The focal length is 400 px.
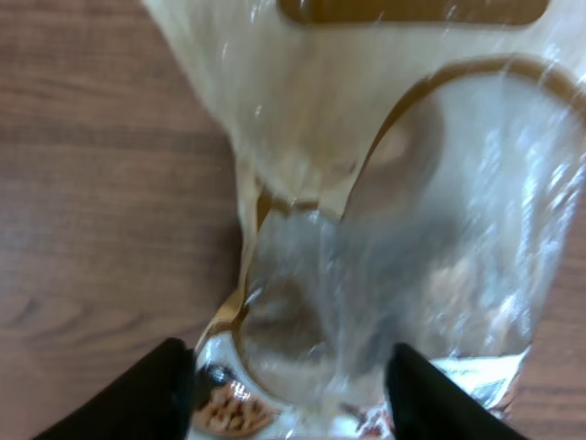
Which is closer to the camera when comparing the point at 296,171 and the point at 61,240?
the point at 296,171

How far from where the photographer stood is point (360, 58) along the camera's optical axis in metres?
0.103

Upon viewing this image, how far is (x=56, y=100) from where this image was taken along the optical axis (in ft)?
0.505

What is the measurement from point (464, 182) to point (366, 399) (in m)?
0.081

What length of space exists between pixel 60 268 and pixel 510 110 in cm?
20.0

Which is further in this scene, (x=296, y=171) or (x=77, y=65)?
(x=77, y=65)

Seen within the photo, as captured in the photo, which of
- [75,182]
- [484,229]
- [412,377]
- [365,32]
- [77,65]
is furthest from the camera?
[75,182]

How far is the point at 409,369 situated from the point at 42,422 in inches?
10.80

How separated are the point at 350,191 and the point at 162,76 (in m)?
0.083

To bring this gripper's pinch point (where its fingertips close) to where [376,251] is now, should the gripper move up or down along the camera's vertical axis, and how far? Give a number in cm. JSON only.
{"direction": "up", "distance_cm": 2.4}

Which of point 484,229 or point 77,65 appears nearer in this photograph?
point 484,229

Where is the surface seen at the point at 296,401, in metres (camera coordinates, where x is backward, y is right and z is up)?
(-0.144, 0.001, -0.066)

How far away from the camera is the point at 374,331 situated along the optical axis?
132 millimetres

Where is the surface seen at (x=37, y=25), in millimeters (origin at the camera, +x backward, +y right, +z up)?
(-142, -93, 71)

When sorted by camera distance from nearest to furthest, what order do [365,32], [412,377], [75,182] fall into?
1. [412,377]
2. [365,32]
3. [75,182]

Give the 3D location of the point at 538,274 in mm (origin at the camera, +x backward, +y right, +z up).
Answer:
(-130, 81, -18)

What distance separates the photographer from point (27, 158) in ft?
0.550

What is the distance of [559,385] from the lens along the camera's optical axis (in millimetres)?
174

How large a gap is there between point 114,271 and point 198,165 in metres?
0.073

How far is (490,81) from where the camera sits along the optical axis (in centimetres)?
10.9

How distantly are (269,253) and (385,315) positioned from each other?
0.142 feet

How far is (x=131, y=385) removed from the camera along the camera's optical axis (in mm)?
69

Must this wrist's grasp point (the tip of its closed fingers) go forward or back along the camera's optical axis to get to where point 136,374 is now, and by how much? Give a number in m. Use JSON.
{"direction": "back", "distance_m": 0.022}

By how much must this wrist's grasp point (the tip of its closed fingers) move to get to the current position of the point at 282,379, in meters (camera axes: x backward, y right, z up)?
(-0.046, -0.002, -0.023)

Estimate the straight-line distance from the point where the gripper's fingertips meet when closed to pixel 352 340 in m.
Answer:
0.044

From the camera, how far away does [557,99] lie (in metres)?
0.112

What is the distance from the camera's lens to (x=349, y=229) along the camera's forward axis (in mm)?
123
